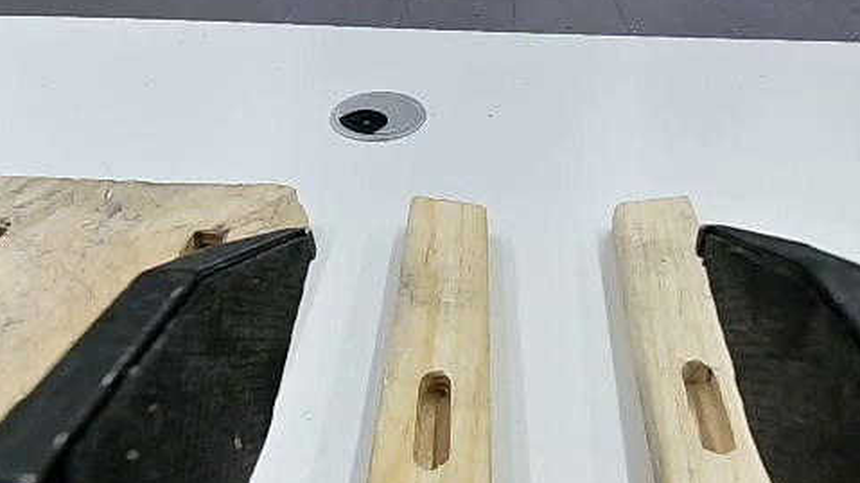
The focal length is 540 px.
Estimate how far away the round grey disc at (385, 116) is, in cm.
33.7
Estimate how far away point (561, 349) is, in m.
0.217
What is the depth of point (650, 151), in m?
0.324
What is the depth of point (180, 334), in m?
0.064
